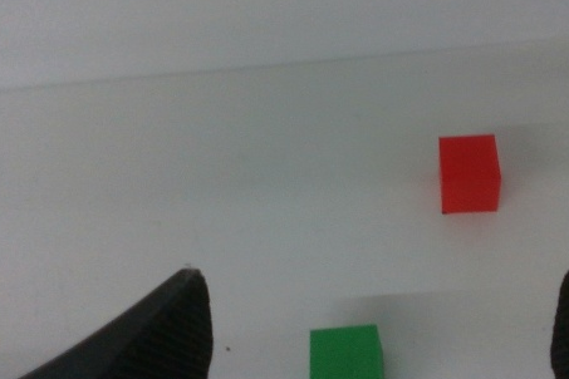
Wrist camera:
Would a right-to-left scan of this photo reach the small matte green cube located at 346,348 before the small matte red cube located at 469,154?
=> No.
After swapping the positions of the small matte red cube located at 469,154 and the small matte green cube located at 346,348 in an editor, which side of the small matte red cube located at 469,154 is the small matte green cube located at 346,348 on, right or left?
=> Right.
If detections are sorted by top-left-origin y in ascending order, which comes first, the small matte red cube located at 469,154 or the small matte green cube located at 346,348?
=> The small matte red cube.
